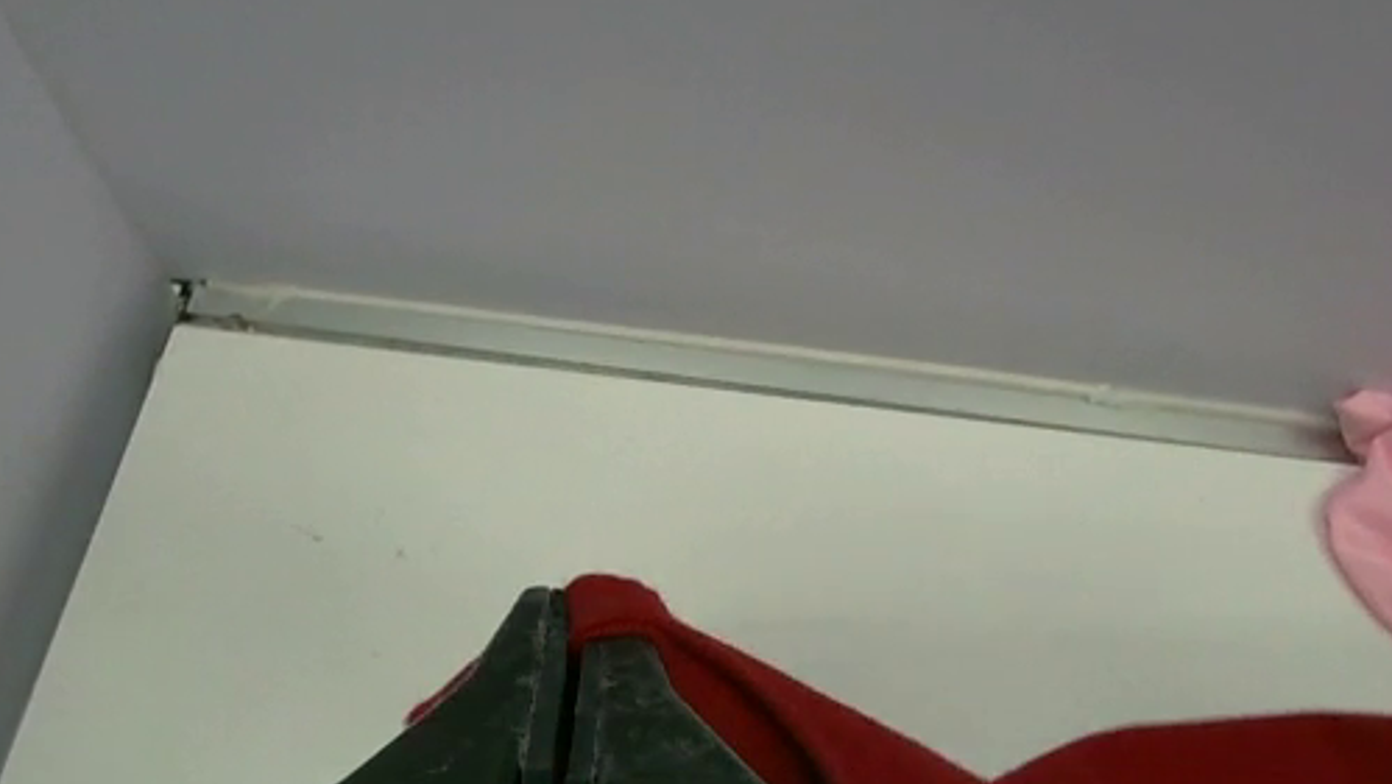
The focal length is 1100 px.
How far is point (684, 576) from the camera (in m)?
0.62
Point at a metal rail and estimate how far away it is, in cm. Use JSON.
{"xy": [709, 355], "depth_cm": 69.2}
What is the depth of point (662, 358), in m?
0.69
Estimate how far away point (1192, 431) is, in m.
0.67
